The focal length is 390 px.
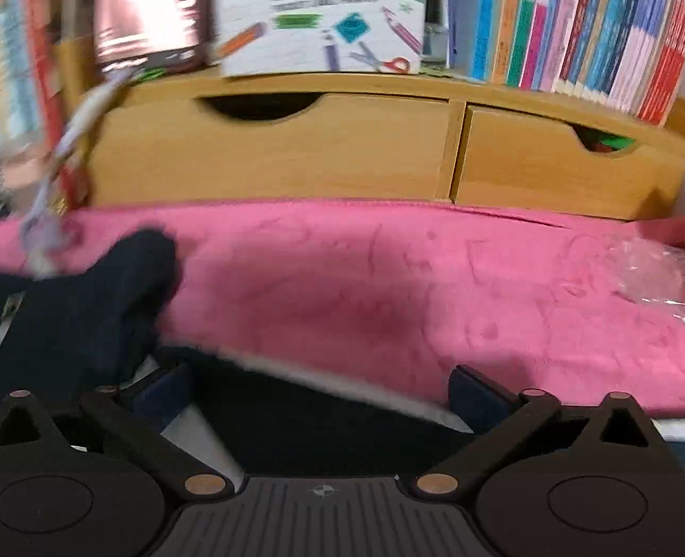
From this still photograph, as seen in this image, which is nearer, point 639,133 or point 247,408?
point 247,408

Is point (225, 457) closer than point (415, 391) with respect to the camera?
Yes

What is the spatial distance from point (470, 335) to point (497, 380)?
0.082ft

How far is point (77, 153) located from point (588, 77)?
0.373 metres

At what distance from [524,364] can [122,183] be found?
248mm

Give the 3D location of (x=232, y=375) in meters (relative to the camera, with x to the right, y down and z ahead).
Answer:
(-0.042, 0.038, 0.145)

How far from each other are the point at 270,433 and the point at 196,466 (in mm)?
74

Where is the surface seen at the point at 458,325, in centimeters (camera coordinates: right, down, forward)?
(5.3, 2.1, 17.5)

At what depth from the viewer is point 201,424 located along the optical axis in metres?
0.132

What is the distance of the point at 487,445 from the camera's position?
0.069 meters

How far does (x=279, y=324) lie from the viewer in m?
0.172

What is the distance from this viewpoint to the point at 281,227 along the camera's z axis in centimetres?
22.2

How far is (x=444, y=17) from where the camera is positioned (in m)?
0.214

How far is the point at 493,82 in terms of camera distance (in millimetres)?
225

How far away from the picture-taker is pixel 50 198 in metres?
0.193

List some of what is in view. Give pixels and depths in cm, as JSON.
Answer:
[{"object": "collar", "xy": [66, 307], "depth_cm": 14.9}]

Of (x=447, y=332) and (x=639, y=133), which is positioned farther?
(x=639, y=133)

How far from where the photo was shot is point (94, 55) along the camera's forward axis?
186 millimetres
